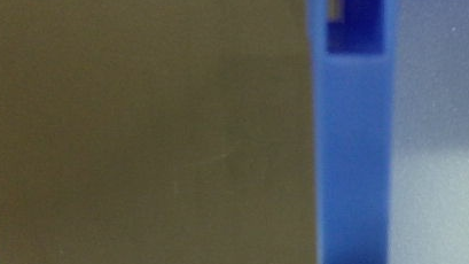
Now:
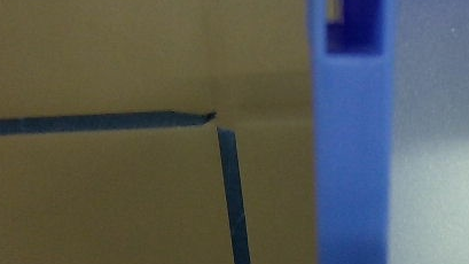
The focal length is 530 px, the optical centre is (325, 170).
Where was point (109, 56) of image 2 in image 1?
out of view
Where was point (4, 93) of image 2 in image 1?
out of view
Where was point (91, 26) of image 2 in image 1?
out of view
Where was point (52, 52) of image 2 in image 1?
out of view
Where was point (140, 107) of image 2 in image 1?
out of view
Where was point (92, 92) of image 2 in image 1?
out of view
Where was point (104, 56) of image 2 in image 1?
out of view
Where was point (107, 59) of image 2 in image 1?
out of view
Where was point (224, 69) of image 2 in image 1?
out of view
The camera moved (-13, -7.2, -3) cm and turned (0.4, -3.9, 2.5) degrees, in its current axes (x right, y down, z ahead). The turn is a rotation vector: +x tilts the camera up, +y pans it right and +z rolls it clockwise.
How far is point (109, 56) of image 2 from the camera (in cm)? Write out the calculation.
Same point in image 1: out of view, so can't triangulate
Depth ≈ 30.3 cm
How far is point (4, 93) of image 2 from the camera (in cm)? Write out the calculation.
Same point in image 1: out of view, so can't triangulate
Depth ≈ 31.3 cm
